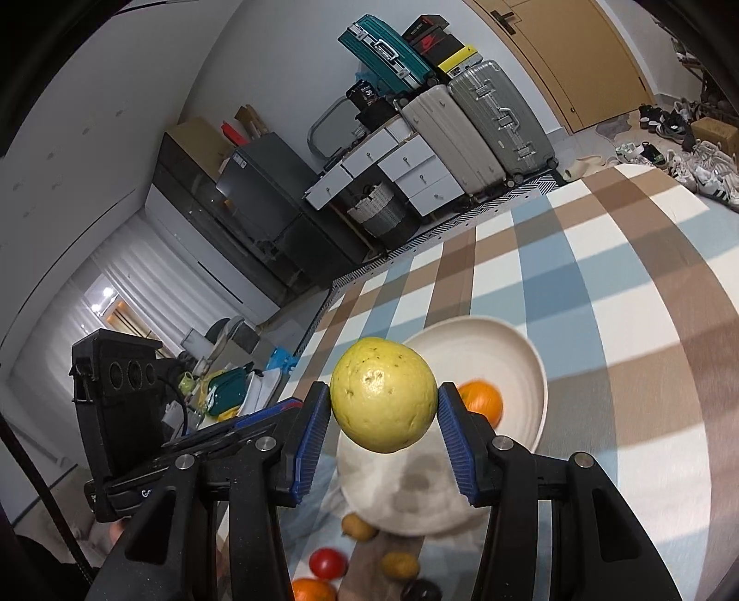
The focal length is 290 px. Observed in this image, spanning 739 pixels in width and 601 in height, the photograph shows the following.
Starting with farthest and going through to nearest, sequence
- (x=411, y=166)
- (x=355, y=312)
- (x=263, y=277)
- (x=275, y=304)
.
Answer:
(x=275, y=304), (x=263, y=277), (x=411, y=166), (x=355, y=312)

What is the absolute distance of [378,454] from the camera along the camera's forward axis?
0.25 m

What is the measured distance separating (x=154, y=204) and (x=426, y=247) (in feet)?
10.74

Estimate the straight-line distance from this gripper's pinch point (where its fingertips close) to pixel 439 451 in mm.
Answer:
116

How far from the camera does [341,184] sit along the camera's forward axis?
1779 mm

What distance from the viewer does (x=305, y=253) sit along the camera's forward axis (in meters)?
2.34

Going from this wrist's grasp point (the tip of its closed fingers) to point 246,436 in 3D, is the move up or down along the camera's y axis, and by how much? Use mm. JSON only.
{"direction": "down", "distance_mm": 31}

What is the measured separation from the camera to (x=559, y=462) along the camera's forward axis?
0.07 meters

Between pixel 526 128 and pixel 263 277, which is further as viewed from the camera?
pixel 263 277

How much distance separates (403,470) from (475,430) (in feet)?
0.53

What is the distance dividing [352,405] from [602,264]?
0.863 feet

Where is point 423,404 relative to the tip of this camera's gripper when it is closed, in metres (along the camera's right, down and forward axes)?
(0.015, -0.003, -0.019)

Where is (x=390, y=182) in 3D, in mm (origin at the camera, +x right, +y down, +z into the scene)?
(45, -985, 1862)

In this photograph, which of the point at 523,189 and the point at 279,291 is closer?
the point at 523,189

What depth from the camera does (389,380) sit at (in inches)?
4.30

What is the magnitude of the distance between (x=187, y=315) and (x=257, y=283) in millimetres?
1090

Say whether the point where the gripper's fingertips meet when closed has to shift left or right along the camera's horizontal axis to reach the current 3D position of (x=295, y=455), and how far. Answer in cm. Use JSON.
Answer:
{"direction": "left", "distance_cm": 2.7}

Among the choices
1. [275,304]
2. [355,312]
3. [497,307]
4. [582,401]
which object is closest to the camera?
[582,401]

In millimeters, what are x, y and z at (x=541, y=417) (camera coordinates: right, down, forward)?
(100, 61, 153)

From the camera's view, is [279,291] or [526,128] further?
[279,291]

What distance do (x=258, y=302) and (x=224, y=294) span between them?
1.725ft

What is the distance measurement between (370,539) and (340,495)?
0.219ft

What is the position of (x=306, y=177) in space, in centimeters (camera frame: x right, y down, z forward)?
(-65.7, -122.3, 214.8)

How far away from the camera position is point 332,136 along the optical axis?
1.92m

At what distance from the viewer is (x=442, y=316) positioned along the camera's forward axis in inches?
13.35

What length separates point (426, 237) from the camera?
1.82m

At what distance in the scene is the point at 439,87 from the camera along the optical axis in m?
1.17
